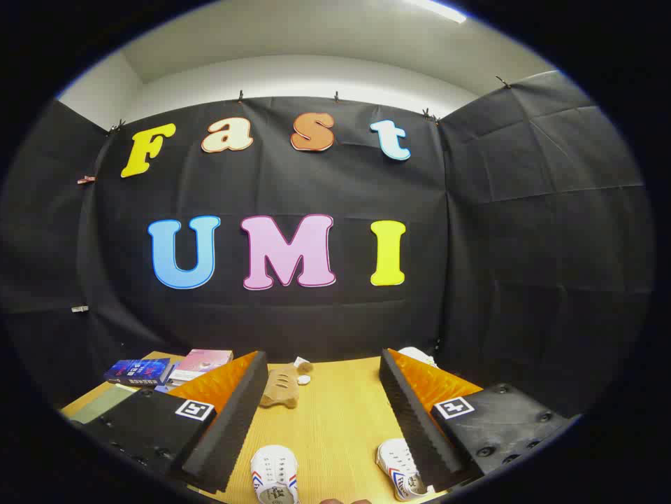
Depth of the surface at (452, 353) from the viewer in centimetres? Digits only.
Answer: 91.3
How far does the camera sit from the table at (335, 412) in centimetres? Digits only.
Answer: 44.7
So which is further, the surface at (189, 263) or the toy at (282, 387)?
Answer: surface at (189, 263)
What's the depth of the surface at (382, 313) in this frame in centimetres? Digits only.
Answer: 90.9
